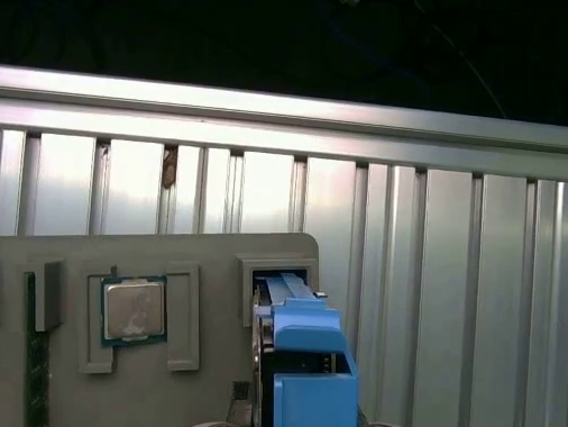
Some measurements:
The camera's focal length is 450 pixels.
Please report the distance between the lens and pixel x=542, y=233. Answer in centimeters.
30.5 centimeters.

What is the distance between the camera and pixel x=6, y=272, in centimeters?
23.9 centimeters.

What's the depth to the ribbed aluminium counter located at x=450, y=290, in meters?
0.292 meters.

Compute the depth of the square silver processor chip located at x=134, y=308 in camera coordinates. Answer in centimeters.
24.3 centimeters.

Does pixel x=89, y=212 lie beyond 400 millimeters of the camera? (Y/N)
N.

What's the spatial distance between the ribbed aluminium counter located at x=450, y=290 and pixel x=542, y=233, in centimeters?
7.7 centimeters.

